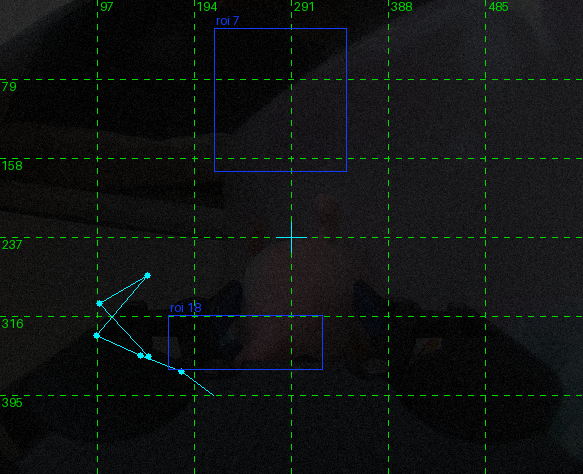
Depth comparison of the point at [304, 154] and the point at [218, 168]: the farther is the point at [218, 168].
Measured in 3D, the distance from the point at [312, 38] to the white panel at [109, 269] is 1007 millimetres.
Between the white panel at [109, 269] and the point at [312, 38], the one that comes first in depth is the white panel at [109, 269].
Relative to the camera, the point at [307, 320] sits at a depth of 120 millimetres.
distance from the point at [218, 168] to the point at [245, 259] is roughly 167 millimetres
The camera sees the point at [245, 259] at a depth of 394 millimetres.
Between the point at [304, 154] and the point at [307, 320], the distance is 222 millimetres.
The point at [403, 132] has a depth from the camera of 208 millimetres.
